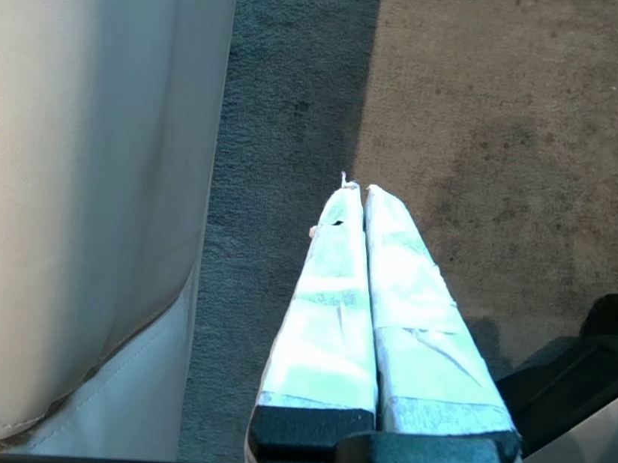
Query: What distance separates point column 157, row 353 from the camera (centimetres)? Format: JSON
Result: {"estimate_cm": 34.6}
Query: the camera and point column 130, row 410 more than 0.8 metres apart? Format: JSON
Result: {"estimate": false}
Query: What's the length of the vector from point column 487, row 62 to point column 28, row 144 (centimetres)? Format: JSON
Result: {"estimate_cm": 51.3}
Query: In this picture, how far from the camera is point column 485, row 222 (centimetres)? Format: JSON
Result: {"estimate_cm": 56.9}
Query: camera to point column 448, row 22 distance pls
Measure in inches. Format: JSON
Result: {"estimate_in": 21.3}
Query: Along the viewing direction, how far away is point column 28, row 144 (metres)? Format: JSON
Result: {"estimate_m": 0.157}
